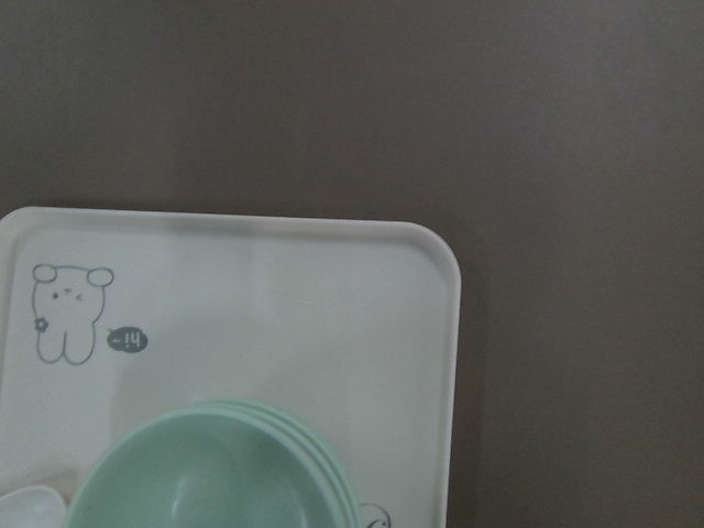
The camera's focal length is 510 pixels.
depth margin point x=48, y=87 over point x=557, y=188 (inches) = 2.6
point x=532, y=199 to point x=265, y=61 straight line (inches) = 7.4
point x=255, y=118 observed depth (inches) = 12.8
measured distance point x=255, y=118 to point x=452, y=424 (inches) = 8.7
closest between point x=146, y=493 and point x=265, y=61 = point x=146, y=493
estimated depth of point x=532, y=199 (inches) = 11.4
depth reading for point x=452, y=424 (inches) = 11.3
